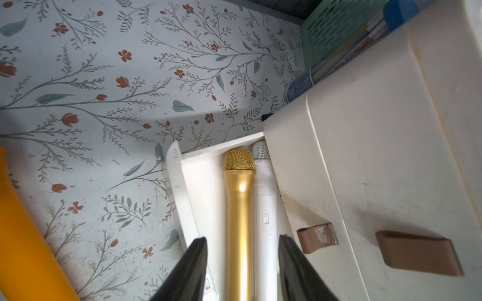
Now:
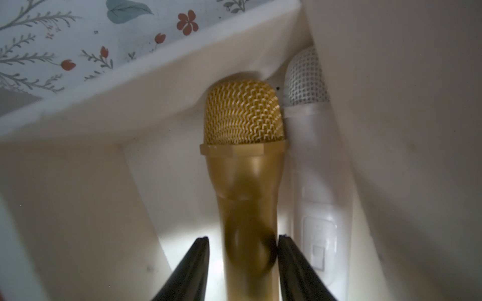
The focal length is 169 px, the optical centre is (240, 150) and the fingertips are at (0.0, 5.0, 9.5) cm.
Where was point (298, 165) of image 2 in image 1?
[258, 181]
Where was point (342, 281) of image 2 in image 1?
[274, 227]
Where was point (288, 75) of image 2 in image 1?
[254, 148]
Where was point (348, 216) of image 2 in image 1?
[276, 198]
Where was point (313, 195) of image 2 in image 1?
[264, 192]
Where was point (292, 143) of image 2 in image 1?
[256, 173]
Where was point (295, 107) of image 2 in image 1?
[258, 160]
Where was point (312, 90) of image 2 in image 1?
[264, 155]
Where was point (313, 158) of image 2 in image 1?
[264, 178]
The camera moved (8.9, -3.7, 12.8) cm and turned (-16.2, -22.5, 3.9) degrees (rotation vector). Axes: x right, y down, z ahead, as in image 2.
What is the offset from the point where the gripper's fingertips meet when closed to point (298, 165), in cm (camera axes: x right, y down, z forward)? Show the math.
Match in image 1: (258, 181)
Lens distortion: small
Without the rotation = (258, 181) rotated by (16.2, 22.5, -3.9) degrees = (333, 129)
Shift in y = 129 - 165 = -36 px
Pixels from centre = 129 - 150 = -21 px
Depth = (focal length * move down - pixels from centre * move ahead) / shift = (169 * (-3.7) - (-21) * 12.8) / (-36) = (-625.3 - (-268.8)) / (-36) = -356.5 / (-36) = 9.9 cm
Right of the camera = (x - centre x) * depth / focal length = (298 - 240) * 9.9 / 169 = 3.4 cm
Down from the camera = (y - centre y) * depth / focal length = (165 - 150) * 9.9 / 169 = 0.9 cm
From the fingertips = (right, down, depth) - fingertips = (3.4, 0.9, 9.9) - (0.0, 5.0, 9.5) = (3.4, -4.1, 0.4) cm
Would closing now pinch that exact spot? no
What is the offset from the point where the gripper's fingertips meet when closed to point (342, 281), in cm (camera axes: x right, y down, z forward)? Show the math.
Match in image 1: (274, 227)
Lens distortion: small
Without the rotation = (274, 227) rotated by (16.2, 22.5, -3.9) degrees = (351, 177)
Shift in y = 177 - 281 = -104 px
Pixels from centre = 177 - 150 = 27 px
Depth = (focal length * move down - pixels from centre * move ahead) / shift = (169 * (-3.7) - 27 * 12.8) / (-104) = (-625.3 - 345.6) / (-104) = -970.9 / (-104) = 9.3 cm
Right of the camera ~ 5.6 cm
Down from the camera ~ 6.8 cm
From the fingertips = (right, down, depth) - fingertips = (5.6, 6.8, 9.3) - (0.0, 5.0, 9.5) = (5.6, 1.8, -0.2) cm
Would closing now pinch that exact spot? no
